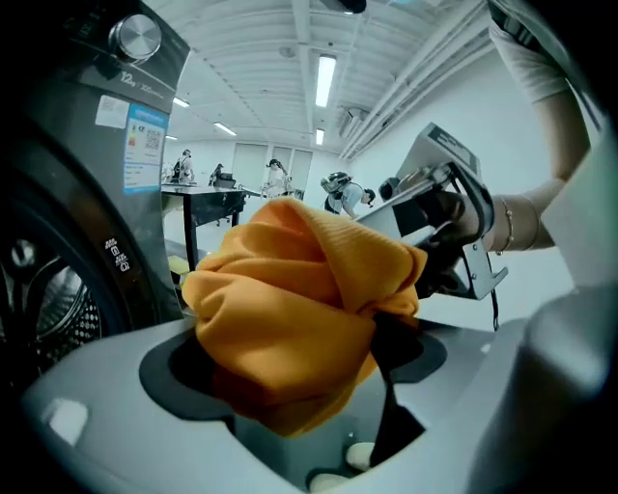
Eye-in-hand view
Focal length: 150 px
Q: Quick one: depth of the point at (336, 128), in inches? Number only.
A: 127.9
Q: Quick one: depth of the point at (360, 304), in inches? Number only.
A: 3.0
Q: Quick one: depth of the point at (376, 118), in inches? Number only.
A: 80.0
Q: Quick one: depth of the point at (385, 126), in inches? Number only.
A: 85.9
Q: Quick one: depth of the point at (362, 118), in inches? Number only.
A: 89.4
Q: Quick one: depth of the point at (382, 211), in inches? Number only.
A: 2.8
